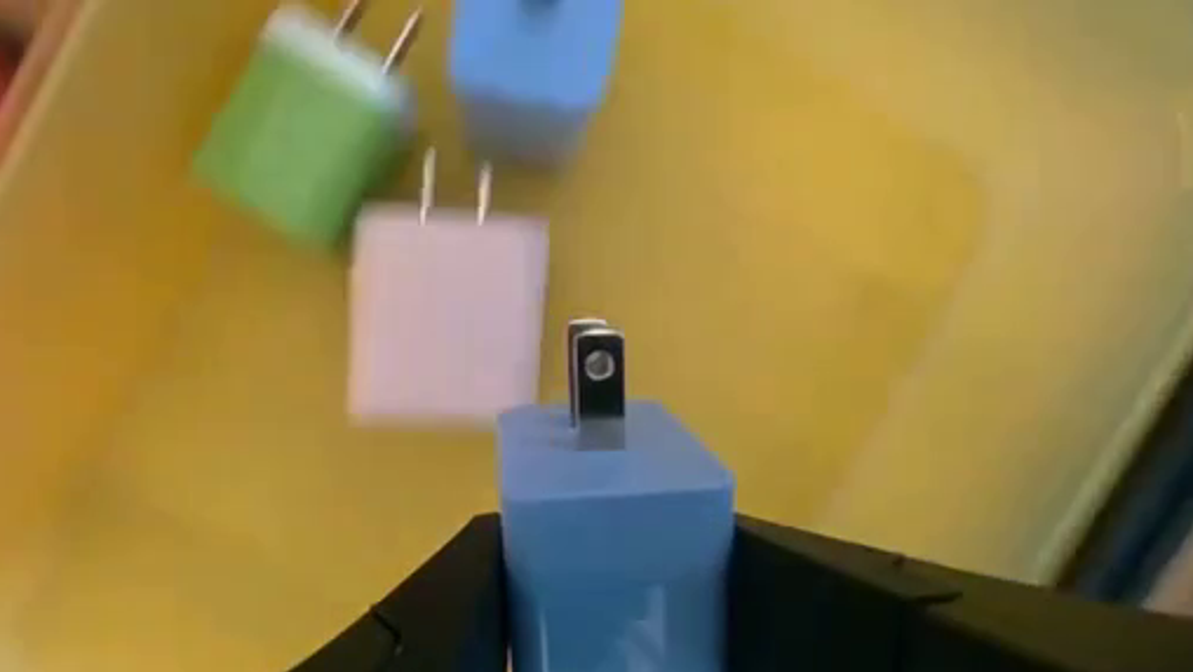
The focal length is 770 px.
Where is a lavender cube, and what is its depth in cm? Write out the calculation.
Location: (616, 553)
Edge pixels: (508, 582), (724, 582)
Apparent span = 724 - 508 = 216 px
Actual span ~ 2.5 cm
Depth = focal length * actual span / apparent span = 770 * 2.5 / 216 = 8.9 cm
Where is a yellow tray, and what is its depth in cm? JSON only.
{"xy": [902, 259], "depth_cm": 19.6}
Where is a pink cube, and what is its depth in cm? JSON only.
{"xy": [445, 311], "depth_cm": 16.0}
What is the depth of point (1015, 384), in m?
0.20
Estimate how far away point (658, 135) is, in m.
0.19
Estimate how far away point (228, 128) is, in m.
0.15
